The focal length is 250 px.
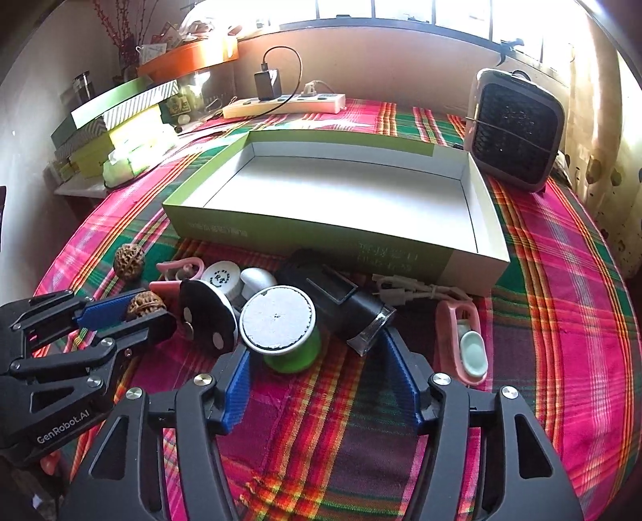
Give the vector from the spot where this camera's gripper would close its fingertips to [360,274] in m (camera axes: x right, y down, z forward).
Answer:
(0.024, -0.033, 0.023)

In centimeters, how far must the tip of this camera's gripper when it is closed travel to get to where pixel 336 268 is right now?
4.6

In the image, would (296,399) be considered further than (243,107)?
No

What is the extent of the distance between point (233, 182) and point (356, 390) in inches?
8.65

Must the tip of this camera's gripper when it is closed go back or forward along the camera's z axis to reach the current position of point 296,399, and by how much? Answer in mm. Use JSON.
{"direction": "back", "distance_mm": 22}

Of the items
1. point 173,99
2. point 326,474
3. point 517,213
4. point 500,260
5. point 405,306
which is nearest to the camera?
point 326,474

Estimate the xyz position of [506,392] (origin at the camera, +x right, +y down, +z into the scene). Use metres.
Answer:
(0.067, 0.044, 0.060)

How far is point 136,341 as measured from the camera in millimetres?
97

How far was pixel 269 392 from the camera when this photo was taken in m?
0.11

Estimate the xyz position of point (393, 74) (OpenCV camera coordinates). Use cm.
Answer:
(17.1, -45.0, 42.2)

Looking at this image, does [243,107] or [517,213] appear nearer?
[517,213]

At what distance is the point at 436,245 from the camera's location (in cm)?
11.7

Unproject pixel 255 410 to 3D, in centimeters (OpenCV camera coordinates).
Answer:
(-3.1, 6.9, 10.4)

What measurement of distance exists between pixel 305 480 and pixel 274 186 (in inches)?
8.87

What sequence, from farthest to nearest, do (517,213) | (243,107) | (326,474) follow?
(243,107)
(517,213)
(326,474)

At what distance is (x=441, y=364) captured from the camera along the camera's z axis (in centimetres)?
11.0

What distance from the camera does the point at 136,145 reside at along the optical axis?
286 mm

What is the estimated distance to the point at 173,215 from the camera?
16.4cm

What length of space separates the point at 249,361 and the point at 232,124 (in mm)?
456

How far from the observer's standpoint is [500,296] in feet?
0.43

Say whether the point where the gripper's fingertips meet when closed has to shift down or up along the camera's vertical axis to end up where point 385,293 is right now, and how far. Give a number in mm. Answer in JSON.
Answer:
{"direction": "up", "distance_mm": 23}

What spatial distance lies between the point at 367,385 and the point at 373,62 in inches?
24.63

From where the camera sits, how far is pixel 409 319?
0.430 feet

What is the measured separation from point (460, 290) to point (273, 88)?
0.48 m

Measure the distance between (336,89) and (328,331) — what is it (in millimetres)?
601

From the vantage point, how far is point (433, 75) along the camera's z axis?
38.6cm
